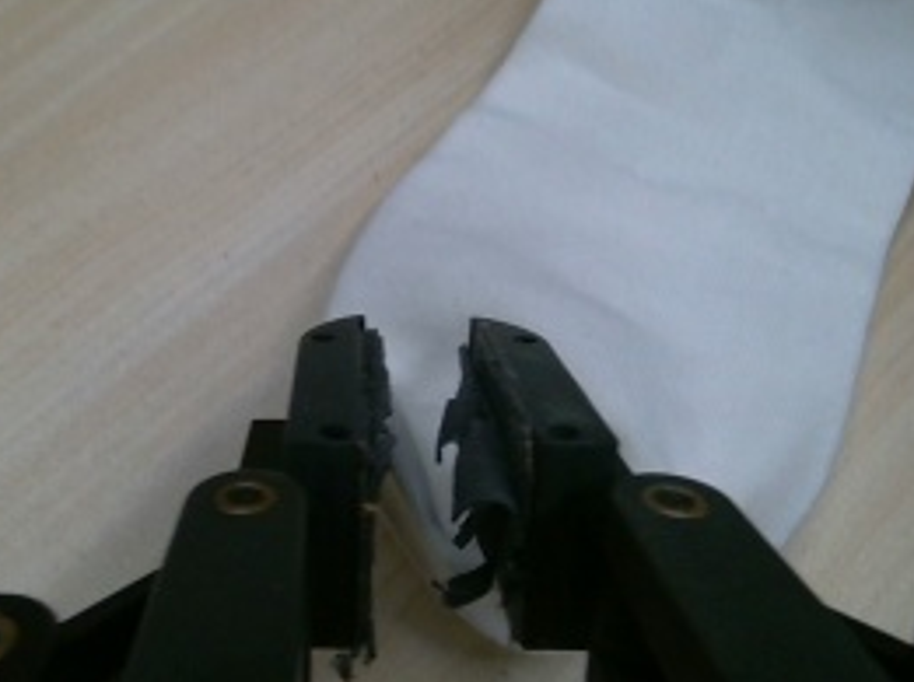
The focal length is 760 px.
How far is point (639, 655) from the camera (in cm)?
6.7
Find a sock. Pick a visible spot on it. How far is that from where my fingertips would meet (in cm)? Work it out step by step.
Where the fingertips would meet: pixel (418, 397), depth ≈ 11.4 cm
Sock: pixel (646, 211), depth ≈ 14.2 cm
Ahead = object depth − fingertip depth = 14.2 − 11.4 = 2.8 cm
Right of the fingertips ≈ 4.5 cm
Down from the fingertips ≈ -3.3 cm
Total distance = √(ahead² + right² + down²) = √(2.8² + 4.5² + (-3.3)²) = 6.2 cm
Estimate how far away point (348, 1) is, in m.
0.176
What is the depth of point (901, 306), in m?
0.148
